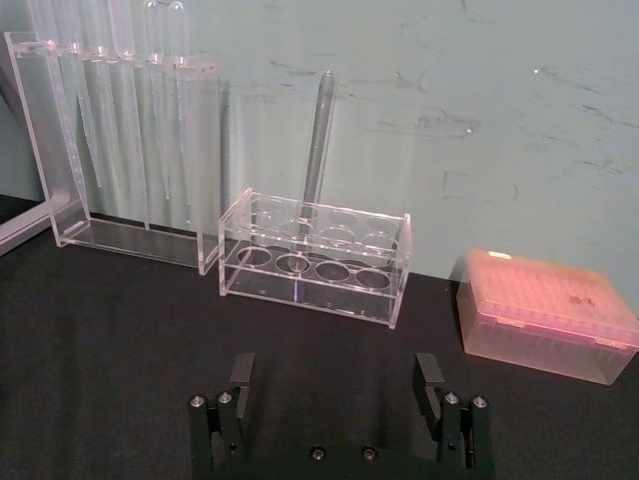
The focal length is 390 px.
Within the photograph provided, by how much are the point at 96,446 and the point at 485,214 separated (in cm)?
35.1

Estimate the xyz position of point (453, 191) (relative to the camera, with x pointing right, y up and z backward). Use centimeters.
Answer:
(12.7, 4.5, -36.5)

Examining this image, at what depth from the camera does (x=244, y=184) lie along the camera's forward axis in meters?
0.405

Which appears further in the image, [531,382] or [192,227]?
[192,227]

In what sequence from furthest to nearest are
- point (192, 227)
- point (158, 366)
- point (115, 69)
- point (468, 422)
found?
1. point (192, 227)
2. point (115, 69)
3. point (158, 366)
4. point (468, 422)

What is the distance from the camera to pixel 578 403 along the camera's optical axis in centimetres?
28.4

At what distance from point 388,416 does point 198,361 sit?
5.42 inches

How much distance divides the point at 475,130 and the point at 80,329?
356 millimetres

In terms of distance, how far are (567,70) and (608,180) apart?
0.103m

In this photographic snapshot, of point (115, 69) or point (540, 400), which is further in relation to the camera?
point (115, 69)

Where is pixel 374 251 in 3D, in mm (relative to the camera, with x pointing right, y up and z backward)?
(54, -11, -373)

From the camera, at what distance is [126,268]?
1.198 ft

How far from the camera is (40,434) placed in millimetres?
221

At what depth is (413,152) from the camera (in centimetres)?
35.5

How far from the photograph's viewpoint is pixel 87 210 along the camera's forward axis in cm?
40.7

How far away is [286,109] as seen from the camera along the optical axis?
0.359 metres

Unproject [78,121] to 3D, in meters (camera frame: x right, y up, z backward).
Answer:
(-0.232, 0.115, -0.379)

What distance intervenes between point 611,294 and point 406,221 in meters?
0.175

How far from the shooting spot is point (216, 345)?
0.295m

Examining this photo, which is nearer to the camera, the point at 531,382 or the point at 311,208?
the point at 531,382

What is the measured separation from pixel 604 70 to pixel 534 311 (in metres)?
0.191

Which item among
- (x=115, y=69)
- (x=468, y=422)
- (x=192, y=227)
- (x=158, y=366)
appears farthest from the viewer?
(x=192, y=227)

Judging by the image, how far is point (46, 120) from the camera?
339 mm
